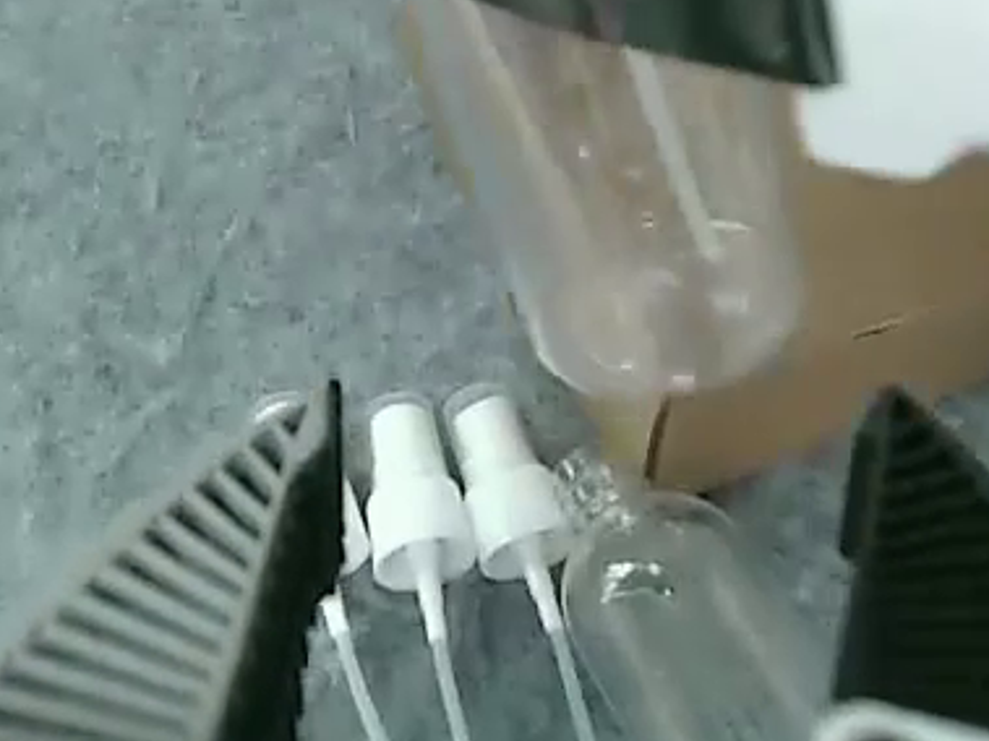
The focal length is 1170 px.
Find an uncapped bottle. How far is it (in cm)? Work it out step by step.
Pixel: (684, 627)
Edge pixels: (595, 686), (771, 597)
Apparent span = sqrt((771 - 595)^2 + (686 - 597)^2) = 197 px
Physical span: about 4.0 cm
Depth = focal length * physical span / apparent span = 1170 * 4.0 / 197 = 23.8 cm
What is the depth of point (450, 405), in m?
0.266
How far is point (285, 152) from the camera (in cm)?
31.2
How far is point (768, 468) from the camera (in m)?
0.257
